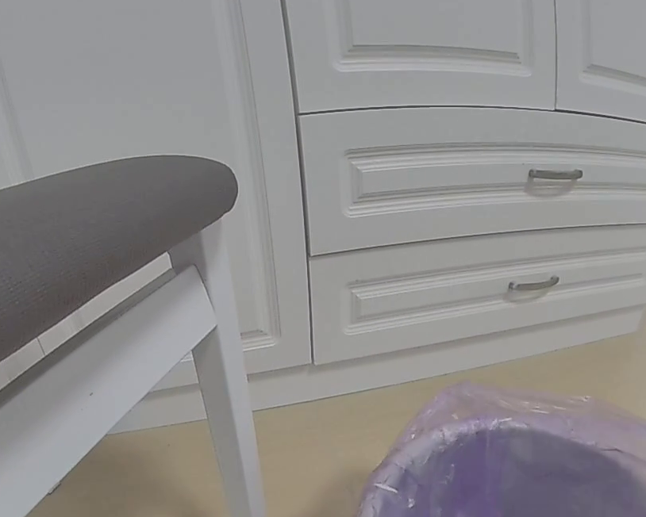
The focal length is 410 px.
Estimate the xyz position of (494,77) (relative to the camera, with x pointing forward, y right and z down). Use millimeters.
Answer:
(566, 238, -252)

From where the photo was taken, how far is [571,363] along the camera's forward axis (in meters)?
0.77

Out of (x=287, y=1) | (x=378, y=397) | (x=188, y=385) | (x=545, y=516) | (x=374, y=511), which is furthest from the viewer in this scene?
(x=378, y=397)

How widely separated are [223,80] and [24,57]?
0.23m

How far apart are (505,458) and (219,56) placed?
483 millimetres

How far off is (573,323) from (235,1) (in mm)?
792

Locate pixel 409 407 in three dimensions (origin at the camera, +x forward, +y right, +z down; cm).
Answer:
(66.7, 15.1, 23.9)

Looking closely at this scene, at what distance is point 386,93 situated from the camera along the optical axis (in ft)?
1.74

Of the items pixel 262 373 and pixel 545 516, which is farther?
pixel 262 373

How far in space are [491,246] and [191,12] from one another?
520 millimetres

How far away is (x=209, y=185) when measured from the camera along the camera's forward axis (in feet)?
0.61

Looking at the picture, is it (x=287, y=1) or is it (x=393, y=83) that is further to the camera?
(x=393, y=83)

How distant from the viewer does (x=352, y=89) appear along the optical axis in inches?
20.38

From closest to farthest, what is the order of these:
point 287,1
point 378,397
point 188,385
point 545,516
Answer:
1. point 545,516
2. point 287,1
3. point 188,385
4. point 378,397

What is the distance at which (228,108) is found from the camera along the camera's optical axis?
48.1cm

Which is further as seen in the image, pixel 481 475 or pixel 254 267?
pixel 254 267

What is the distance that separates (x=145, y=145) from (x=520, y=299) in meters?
0.64

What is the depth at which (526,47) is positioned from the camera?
0.57 m

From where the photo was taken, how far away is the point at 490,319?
28.04 inches

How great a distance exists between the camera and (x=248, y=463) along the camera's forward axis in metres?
0.28

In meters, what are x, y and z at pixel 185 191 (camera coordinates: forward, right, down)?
(0.169, -0.056, -0.030)

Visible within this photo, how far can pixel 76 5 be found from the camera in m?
0.39

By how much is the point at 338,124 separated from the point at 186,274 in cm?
36.6
